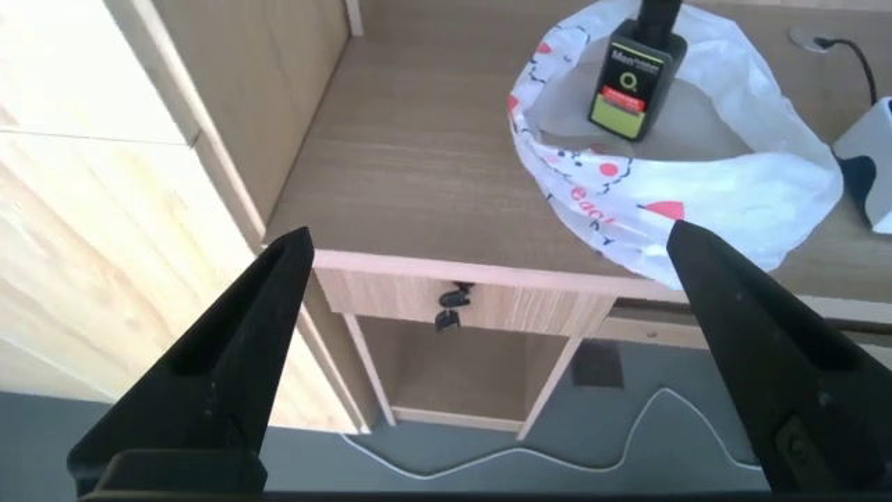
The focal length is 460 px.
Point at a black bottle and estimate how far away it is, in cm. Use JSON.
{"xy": [646, 49], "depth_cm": 40.1}
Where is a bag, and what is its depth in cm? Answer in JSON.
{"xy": [732, 169], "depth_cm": 28.7}
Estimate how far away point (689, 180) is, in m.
0.289
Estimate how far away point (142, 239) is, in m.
0.409
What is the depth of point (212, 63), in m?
0.308
